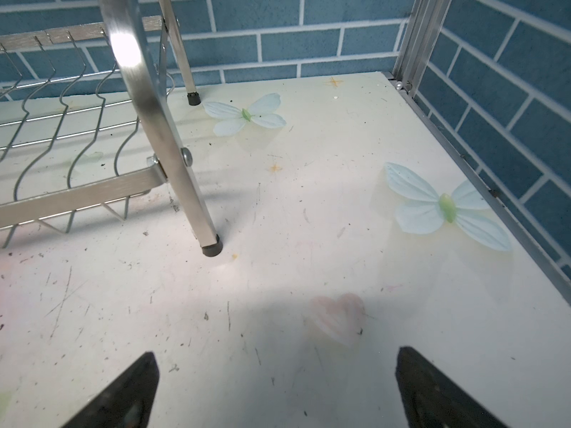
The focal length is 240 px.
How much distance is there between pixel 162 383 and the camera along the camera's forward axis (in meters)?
0.137

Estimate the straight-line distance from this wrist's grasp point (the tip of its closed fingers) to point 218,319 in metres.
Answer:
0.080

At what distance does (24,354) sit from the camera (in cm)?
14.3

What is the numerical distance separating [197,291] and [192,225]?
48 millimetres

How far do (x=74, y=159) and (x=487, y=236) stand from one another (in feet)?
1.328

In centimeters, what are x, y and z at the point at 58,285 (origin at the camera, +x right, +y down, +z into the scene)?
(-17.4, 5.1, 17.2)

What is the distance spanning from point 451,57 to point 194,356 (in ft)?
1.484

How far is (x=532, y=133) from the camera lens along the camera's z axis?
0.856 ft

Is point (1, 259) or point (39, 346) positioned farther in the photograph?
point (1, 259)

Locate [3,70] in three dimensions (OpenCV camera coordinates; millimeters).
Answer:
(-427, -203, 345)

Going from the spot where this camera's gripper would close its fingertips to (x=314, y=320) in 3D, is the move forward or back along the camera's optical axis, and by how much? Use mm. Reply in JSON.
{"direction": "forward", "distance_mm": 70}

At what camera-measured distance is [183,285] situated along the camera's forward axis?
0.174m

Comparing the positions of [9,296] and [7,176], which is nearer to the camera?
[9,296]

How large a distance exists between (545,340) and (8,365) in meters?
0.343

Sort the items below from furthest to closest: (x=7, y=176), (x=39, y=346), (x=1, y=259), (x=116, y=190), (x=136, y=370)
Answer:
(x=7, y=176)
(x=1, y=259)
(x=39, y=346)
(x=116, y=190)
(x=136, y=370)

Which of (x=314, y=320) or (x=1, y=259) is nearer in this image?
(x=314, y=320)

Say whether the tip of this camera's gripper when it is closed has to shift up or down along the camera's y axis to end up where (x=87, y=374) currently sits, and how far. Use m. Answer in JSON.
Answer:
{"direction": "down", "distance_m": 0.039}

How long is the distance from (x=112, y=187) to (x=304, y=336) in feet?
0.457

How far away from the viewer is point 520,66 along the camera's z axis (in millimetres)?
268

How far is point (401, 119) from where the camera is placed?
0.320 m

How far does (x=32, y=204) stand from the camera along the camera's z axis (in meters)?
0.111

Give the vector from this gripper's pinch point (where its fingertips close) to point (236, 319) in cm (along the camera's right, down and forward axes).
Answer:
(-2.9, 1.4, 6.8)

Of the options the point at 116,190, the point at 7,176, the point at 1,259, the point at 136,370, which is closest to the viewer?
the point at 136,370

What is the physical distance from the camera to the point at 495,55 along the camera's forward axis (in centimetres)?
29.3

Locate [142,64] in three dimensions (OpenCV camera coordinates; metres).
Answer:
(-0.059, -0.057, 0.097)

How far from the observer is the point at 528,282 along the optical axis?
18.7cm
